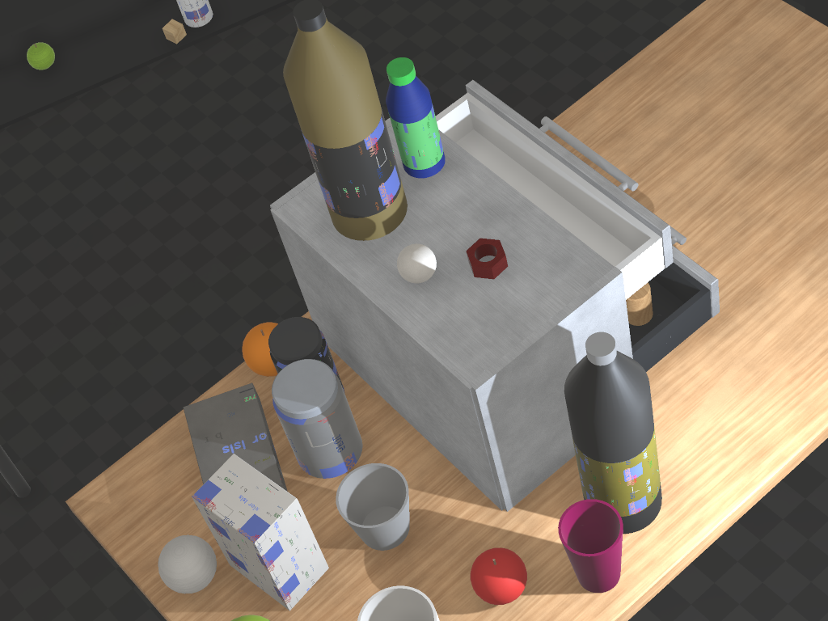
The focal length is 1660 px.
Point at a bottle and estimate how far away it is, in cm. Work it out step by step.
Position in the image: (614, 432)
Opposite edges: (572, 437), (654, 428)
Size in pixels = √((654 − 572)² + (437 − 428)²) = 82 px
Physical size ≈ 8.6 cm
Distance = focal length × physical size / size in pixels = 1660 × 8.6 / 82 = 174.1 cm
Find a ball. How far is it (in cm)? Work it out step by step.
Position in the image: (187, 563)
Opposite edges: (158, 564), (216, 564)
Size in pixels = 216 − 158 = 58 px
Physical size ≈ 6.6 cm
Distance = focal length × physical size / size in pixels = 1660 × 6.6 / 58 = 188.9 cm
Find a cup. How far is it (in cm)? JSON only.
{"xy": [593, 536], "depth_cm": 182.8}
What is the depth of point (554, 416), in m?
1.851
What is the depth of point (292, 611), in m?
1.883
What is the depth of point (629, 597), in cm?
182.1
